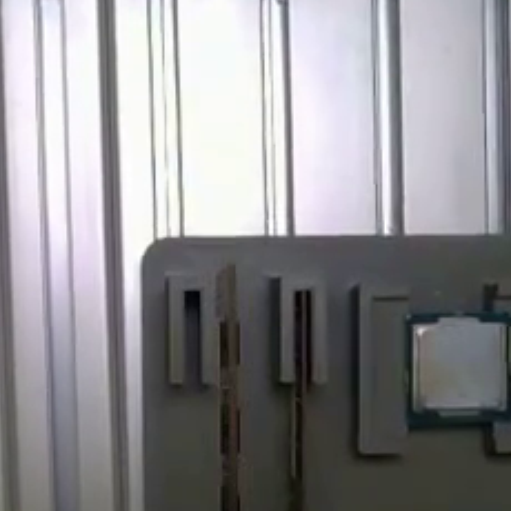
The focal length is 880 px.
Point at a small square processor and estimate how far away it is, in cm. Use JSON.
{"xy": [458, 352], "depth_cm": 29.4}
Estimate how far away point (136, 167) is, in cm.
30.7
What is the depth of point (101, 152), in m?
0.306
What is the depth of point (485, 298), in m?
0.302
